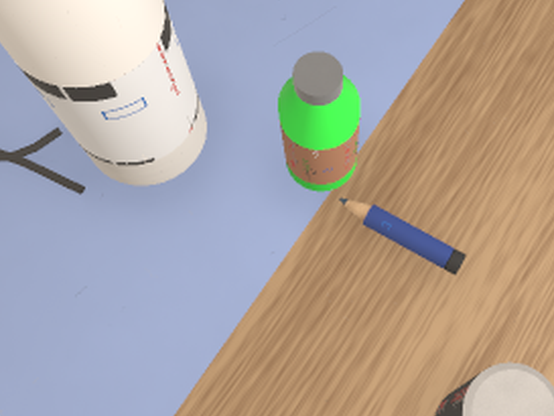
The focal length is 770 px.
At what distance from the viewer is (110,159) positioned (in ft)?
1.77

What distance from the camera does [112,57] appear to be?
1.378 ft

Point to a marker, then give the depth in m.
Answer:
[406, 236], 0.540 m

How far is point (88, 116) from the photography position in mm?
474

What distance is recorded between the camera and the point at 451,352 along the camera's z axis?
529mm

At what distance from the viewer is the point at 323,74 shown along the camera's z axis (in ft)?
1.49

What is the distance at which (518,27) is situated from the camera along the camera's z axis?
606 mm

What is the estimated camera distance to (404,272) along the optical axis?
0.55 m

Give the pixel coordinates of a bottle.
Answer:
[319, 122]
